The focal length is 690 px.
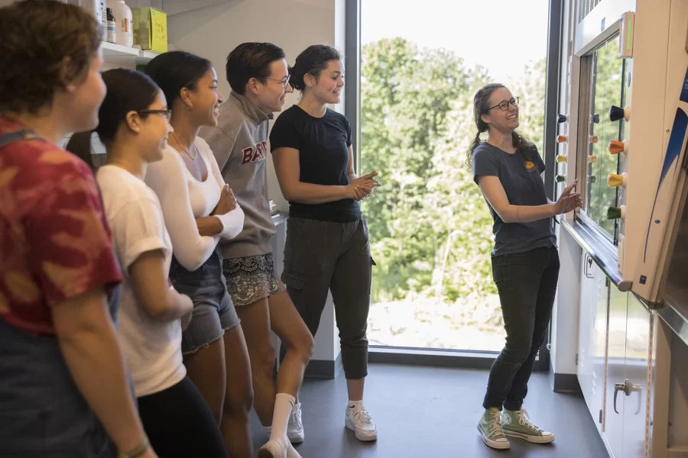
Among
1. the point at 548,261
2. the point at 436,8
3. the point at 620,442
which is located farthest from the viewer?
the point at 436,8

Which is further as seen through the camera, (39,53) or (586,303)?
(586,303)

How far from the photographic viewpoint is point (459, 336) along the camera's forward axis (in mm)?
3484

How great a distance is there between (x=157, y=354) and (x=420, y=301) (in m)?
2.41

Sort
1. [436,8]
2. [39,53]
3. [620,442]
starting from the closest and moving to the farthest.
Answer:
1. [39,53]
2. [620,442]
3. [436,8]

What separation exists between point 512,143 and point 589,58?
1.96 ft

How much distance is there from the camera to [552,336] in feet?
10.6

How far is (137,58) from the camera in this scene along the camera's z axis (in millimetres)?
2721

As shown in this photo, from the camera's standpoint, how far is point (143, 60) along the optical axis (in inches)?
111

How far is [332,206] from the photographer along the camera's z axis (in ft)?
8.20

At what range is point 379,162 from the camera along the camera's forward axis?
345cm

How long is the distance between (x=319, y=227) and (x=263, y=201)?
1.37ft

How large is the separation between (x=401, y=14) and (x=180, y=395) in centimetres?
253

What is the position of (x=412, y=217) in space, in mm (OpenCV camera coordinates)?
(343, -59, 3455)

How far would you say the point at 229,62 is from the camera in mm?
2133

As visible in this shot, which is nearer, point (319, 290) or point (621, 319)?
point (621, 319)

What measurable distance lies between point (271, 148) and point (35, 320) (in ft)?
5.30

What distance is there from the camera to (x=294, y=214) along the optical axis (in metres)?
2.55

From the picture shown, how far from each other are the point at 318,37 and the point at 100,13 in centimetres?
101

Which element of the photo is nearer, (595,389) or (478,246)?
(595,389)

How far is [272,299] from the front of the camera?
2.15m

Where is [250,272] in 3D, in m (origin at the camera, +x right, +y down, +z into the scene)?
(-0.28, 0.13, 2.04)

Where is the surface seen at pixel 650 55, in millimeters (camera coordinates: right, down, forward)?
(746, -424, 1680)
